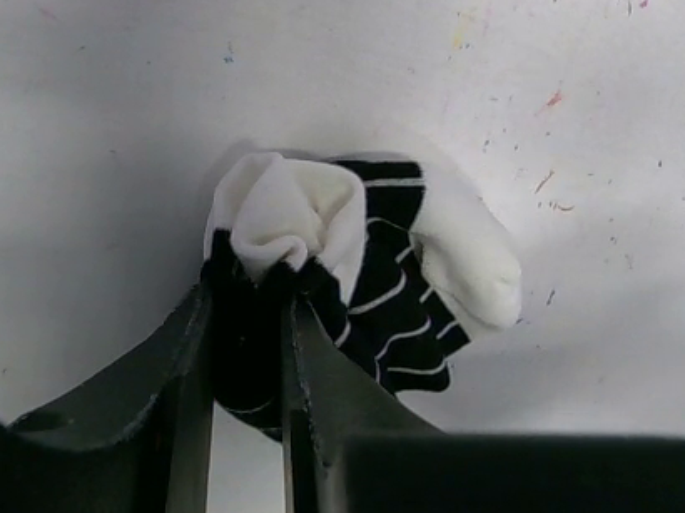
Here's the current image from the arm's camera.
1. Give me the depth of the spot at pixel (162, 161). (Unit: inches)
Around 5.5 inches.
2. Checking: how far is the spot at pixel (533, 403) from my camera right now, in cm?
Around 27.8 centimetres.
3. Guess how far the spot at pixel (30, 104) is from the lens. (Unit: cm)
Around 11.8 centimetres.
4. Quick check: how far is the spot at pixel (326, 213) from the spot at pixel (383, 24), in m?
Around 0.049 metres.
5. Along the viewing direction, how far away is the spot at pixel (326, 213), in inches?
Around 5.7 inches.
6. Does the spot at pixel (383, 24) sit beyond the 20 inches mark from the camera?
Nope.
